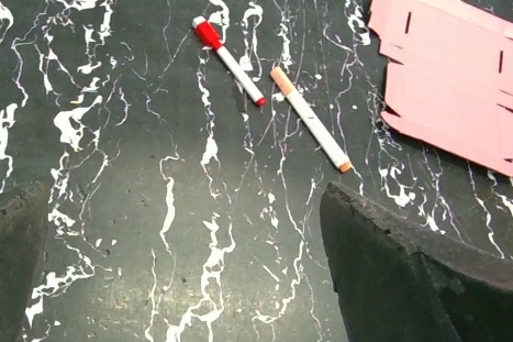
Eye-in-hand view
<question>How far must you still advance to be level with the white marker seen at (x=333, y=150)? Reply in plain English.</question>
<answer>The gripper's remaining advance to be level with the white marker seen at (x=333, y=150) is 19.5 centimeters.</answer>
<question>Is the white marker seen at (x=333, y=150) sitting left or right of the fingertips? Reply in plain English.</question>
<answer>Compared with the jaws, the white marker seen at (x=333, y=150) is off to the right.</answer>
